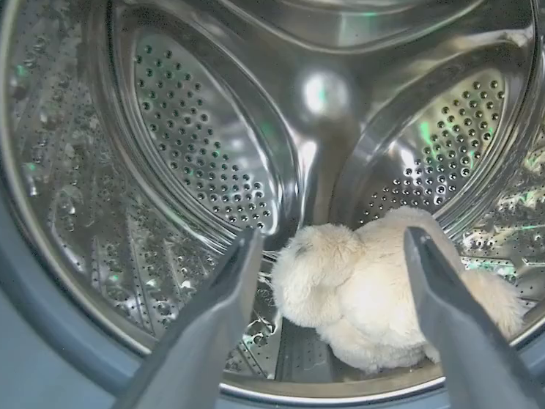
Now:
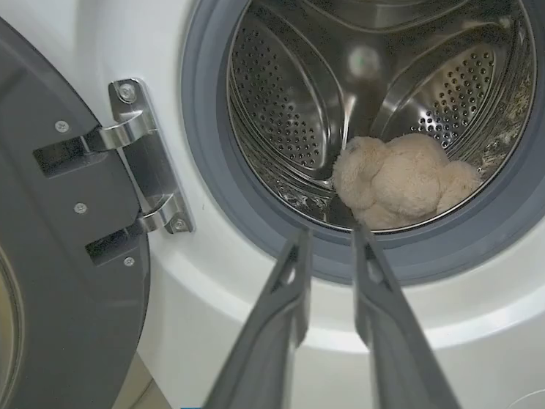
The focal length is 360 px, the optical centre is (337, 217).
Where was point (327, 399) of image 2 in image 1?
out of view
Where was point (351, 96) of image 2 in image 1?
[308, 141]
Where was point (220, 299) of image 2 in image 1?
out of view
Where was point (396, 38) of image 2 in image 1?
[371, 61]
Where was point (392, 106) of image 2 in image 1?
[366, 155]
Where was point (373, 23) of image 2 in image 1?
[336, 39]
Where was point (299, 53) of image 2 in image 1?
[232, 81]
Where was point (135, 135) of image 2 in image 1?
out of view
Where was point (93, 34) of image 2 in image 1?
out of view
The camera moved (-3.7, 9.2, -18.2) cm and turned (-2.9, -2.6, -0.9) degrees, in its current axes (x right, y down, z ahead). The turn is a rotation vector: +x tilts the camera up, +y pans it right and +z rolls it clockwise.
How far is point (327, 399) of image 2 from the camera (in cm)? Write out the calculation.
Match in image 1: out of view, so can't triangulate
Depth by eye ≈ 45.5 cm
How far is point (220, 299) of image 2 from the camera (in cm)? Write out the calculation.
Match in image 1: out of view, so can't triangulate
Depth by eye ≈ 38.0 cm
